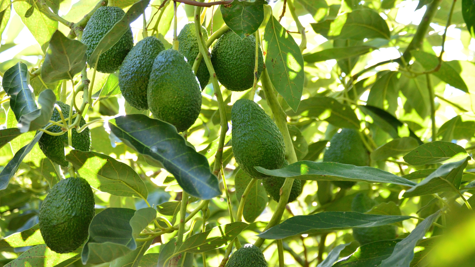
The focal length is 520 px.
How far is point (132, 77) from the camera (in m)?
0.64
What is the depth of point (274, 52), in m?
0.76
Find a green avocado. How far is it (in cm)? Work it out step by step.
Pixel: (174, 91)
Endpoints: (166, 50), (183, 130)
Size in pixels = sqrt((183 - 166)^2 + (130 - 50)^2) = 82 px
True size ≈ 9.5 cm
Distance from the camera = focal length * true size / size in pixels = 520 * 9.5 / 82 = 60.2 cm
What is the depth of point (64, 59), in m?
0.61
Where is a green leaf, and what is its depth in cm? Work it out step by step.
Pixel: (335, 173)
Endpoints: (255, 167), (415, 183)
Size in pixels = sqrt((415 - 255)^2 + (183 - 167)^2) = 161 px
True size ≈ 18.7 cm
Distance from the camera = focal length * true size / size in pixels = 520 * 18.7 / 161 = 60.4 cm
